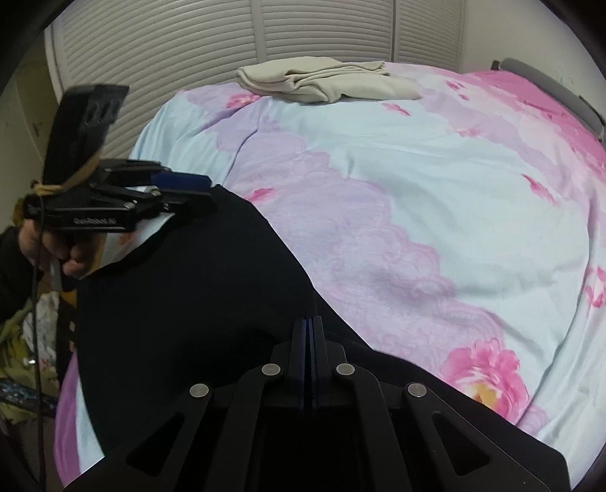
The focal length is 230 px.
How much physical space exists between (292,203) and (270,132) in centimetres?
15.0

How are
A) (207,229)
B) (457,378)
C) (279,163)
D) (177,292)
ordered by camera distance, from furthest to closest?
1. (279,163)
2. (207,229)
3. (177,292)
4. (457,378)

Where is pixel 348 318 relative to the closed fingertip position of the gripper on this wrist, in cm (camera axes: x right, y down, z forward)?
(2.6, -0.3, 0.6)

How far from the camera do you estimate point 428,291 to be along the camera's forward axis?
13.5 cm

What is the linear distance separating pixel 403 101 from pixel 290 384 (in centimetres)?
44.7

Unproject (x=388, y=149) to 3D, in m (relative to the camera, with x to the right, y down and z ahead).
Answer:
(0.090, -0.121, 0.216)

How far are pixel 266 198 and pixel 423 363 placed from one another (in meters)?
0.172

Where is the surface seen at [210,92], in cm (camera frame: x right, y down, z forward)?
(-19.6, -35.5, 36.0)

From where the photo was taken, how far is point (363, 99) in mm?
292

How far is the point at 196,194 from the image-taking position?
0.528 ft

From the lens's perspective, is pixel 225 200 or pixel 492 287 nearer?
pixel 492 287

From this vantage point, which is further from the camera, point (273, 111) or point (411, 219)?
point (273, 111)

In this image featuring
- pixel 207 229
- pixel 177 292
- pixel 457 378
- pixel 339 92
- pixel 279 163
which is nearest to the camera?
pixel 457 378

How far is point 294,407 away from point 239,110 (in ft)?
1.357

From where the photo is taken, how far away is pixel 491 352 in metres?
0.106

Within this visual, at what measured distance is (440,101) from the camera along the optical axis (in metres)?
0.321

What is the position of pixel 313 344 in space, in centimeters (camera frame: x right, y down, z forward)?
(0.4, 3.4, 9.2)

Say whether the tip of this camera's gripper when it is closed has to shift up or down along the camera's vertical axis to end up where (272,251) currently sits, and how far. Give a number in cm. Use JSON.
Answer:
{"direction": "up", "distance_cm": 4.4}

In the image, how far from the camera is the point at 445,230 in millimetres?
150

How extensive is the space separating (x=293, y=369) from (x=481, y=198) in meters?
0.204

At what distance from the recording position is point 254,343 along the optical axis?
0.377ft

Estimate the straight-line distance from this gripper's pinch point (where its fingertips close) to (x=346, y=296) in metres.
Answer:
0.032

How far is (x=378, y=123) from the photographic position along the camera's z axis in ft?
0.839

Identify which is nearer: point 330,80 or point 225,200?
point 225,200

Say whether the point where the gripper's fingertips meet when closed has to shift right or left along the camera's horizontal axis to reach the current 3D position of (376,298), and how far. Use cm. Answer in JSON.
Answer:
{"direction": "right", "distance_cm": 4.4}

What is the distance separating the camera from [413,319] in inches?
5.12

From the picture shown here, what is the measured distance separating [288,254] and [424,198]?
0.396 feet
